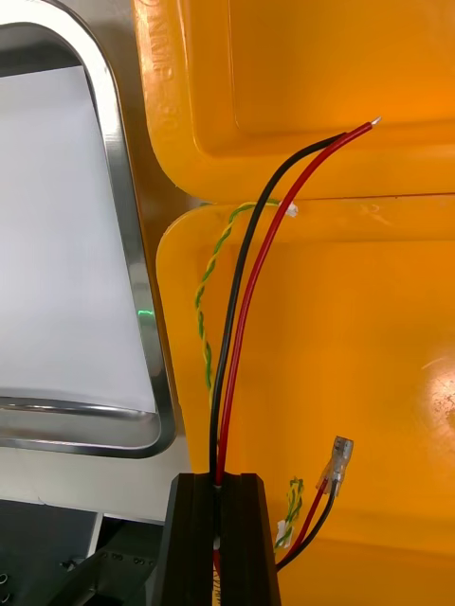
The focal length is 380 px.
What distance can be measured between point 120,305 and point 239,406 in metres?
0.10

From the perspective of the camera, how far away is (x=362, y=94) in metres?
0.17

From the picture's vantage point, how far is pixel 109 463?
0.31 metres

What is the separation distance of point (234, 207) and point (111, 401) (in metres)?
0.20

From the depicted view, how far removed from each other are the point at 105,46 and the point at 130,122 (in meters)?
0.03

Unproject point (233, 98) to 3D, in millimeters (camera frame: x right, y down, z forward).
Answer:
(7, -97, 175)

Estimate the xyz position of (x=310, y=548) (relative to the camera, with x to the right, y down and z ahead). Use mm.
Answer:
(73, 199, 299)

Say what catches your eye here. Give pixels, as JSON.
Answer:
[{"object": "twisted yellow-green cable", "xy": [200, 296]}]

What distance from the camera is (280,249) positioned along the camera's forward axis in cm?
20.3

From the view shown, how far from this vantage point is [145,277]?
0.20m

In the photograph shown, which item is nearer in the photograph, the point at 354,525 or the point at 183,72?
the point at 183,72

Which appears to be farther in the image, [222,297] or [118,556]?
[118,556]

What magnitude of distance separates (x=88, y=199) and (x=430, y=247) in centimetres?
18.4

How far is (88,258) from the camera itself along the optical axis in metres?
0.23

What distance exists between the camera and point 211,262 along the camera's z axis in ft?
0.46

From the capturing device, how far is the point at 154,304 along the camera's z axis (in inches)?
7.99

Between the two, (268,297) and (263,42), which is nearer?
(263,42)

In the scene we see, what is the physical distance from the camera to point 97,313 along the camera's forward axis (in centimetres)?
24.2
